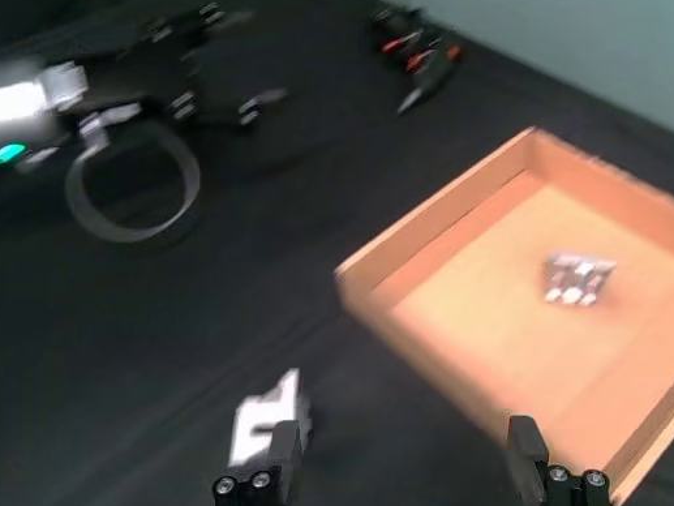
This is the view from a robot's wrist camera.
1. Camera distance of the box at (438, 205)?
36.5 cm
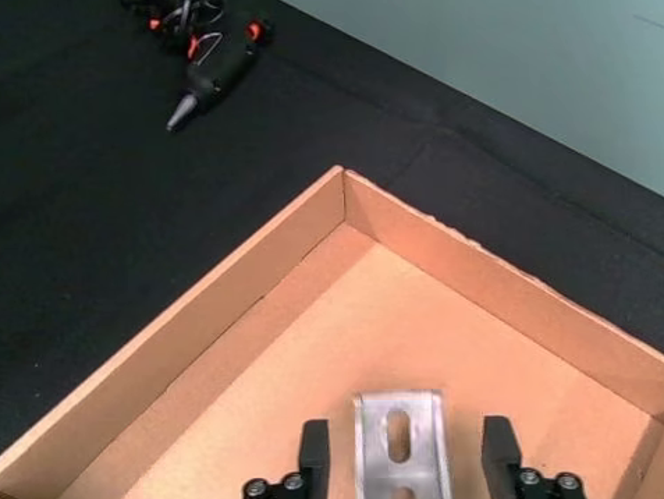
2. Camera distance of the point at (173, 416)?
24.7 cm
